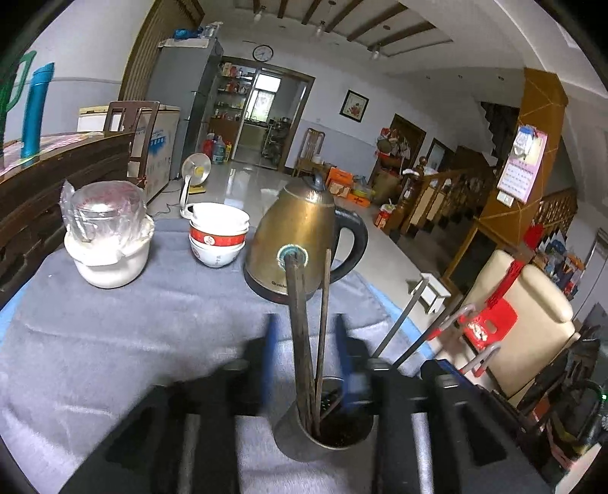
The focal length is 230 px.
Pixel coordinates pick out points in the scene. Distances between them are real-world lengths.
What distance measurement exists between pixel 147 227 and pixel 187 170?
6.837 ft

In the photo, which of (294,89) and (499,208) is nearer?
(499,208)

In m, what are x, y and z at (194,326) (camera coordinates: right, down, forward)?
(-0.167, 0.101, 0.322)

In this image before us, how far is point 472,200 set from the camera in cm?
291.8

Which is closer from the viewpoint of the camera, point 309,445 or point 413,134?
point 309,445

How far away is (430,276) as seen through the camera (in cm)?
183.2

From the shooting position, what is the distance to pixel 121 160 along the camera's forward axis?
545 millimetres

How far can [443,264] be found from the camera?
232.5 cm

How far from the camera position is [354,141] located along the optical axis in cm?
422.2

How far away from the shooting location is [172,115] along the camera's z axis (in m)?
1.593

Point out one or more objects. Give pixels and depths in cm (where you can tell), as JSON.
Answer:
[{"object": "brass kettle", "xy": [304, 236], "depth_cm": 38.0}, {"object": "desk", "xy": [8, 308]}, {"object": "metal cup", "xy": [323, 429], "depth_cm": 19.1}, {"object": "kettle stand stacked red-and-white bowls", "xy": [219, 236], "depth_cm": 39.0}, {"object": "white pot", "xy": [110, 255], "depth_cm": 25.5}]

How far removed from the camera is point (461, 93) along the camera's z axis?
123.45 inches

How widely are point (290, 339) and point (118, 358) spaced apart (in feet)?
0.892

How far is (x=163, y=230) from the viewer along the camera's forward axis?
49.8cm

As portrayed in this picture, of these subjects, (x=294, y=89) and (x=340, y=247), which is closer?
(x=340, y=247)

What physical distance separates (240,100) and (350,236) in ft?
10.956

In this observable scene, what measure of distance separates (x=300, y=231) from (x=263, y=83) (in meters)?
4.622

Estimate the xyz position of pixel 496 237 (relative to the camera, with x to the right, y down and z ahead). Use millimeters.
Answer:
(1648, -199, 1482)
